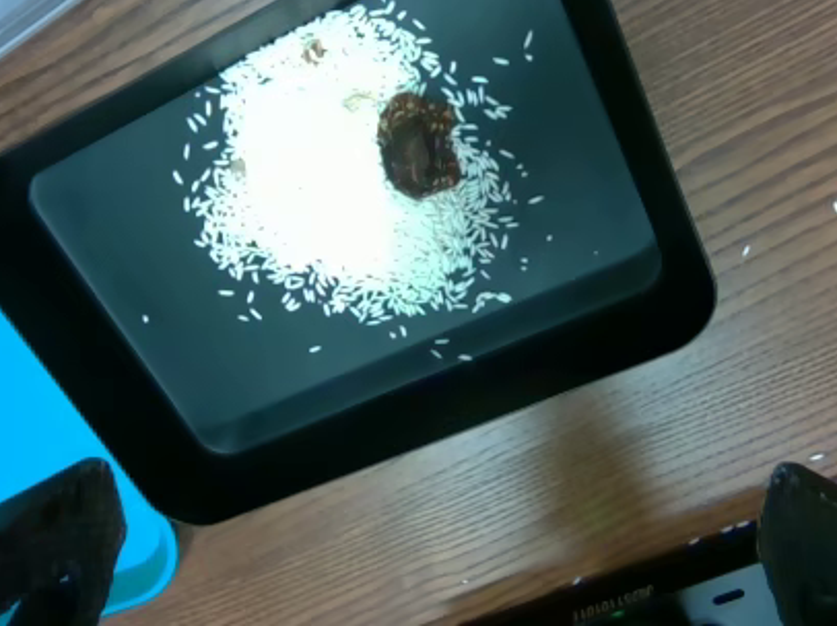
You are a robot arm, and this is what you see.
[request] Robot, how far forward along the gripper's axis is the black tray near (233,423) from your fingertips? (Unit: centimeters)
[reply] 20.2
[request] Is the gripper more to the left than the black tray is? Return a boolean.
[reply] false
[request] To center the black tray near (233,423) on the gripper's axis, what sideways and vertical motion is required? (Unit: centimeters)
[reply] left: 10.6, down: 15.0
